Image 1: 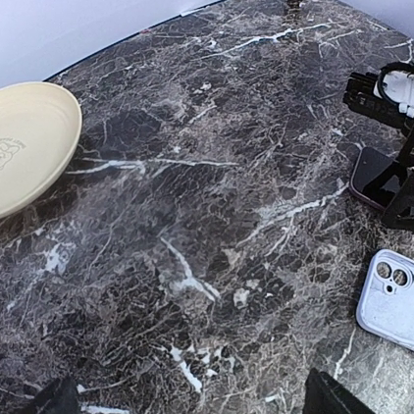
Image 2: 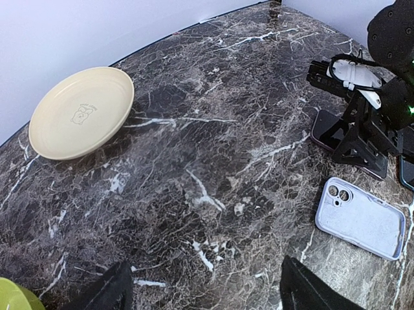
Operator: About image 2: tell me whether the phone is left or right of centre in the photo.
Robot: Right.
